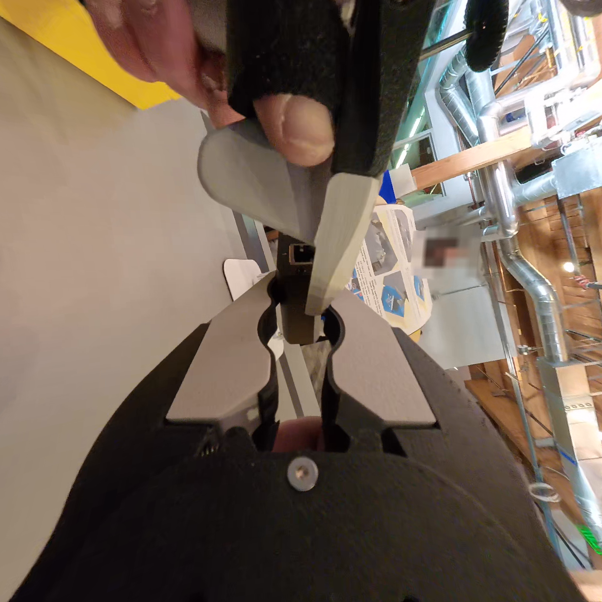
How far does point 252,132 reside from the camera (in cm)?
7.8

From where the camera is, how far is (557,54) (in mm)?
2009

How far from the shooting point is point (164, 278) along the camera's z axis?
0.305 m

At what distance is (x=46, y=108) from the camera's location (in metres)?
0.226

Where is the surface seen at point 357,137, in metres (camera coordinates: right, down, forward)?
(0.015, -0.044, 0.068)

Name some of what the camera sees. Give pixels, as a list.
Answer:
- small light [568,267]

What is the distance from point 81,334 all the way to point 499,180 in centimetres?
348.9

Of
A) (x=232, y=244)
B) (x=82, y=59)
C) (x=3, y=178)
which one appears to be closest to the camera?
(x=3, y=178)

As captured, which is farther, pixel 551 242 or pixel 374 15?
pixel 551 242

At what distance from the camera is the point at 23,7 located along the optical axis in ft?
0.666

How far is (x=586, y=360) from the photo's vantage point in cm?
306.1

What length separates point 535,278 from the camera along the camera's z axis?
2.856m

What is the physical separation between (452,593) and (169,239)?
14.79 inches

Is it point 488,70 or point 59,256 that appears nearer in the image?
point 59,256

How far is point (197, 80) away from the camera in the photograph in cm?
9.8

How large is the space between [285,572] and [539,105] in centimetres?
320.4

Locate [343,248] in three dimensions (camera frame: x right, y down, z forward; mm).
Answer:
(14, -18, 84)

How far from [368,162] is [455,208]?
4.779 m
